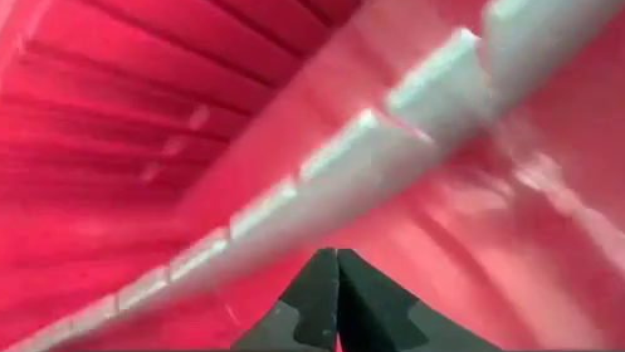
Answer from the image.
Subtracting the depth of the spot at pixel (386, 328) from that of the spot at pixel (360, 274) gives 22 millimeters.
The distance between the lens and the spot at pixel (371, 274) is 87 millimeters.
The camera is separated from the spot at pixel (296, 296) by 75 millimeters.
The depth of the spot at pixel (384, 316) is 68 millimeters.
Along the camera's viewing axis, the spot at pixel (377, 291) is 78 millimeters out.
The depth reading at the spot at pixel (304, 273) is 87 millimeters.
